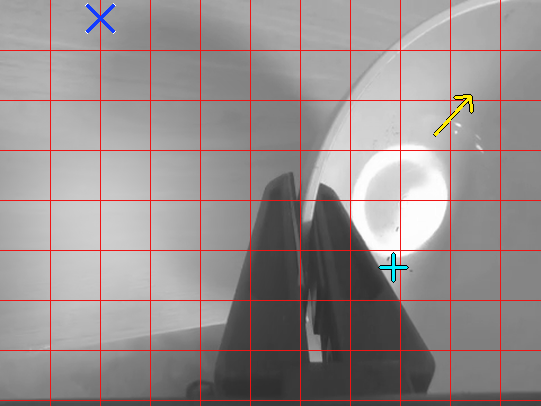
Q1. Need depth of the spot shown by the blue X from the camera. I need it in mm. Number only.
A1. 163

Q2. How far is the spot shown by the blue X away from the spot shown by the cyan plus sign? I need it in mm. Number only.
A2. 177

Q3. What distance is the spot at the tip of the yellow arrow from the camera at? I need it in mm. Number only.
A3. 157

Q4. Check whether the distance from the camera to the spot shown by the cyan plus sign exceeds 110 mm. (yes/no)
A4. Yes

